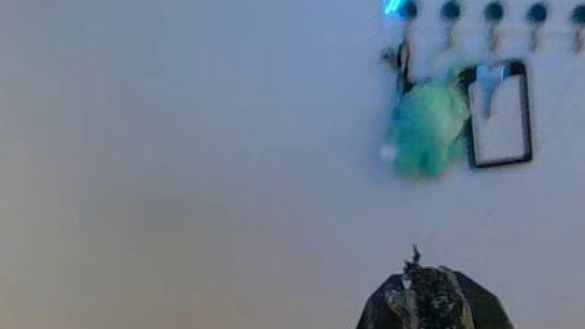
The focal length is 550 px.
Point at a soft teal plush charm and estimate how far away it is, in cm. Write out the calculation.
Location: (430, 116)
Endpoints: (422, 175), (432, 81)
Size in pixels = sqrt((432 - 422)^2 + (175 - 81)^2) = 95 px
Physical size: about 8.2 cm
Depth = focal length * physical size / size in pixels = 550 * 8.2 / 95 = 47.5 cm
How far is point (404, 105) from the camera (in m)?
0.475
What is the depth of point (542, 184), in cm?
50.3
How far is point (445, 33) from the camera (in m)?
0.463
